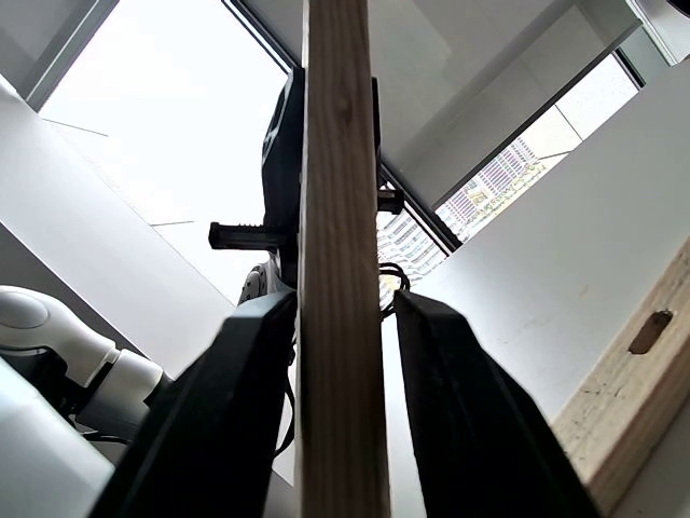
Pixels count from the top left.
The point at (550, 258) appears at a camera distance of 0.335 meters.
Between the point at (525, 257) and the point at (344, 122), the one more in the foreground is the point at (344, 122).
The distance from the point at (525, 257) to the point at (344, 122) is 0.335 meters.
The distance from the point at (616, 381) to the point at (640, 494) is 0.049 meters.
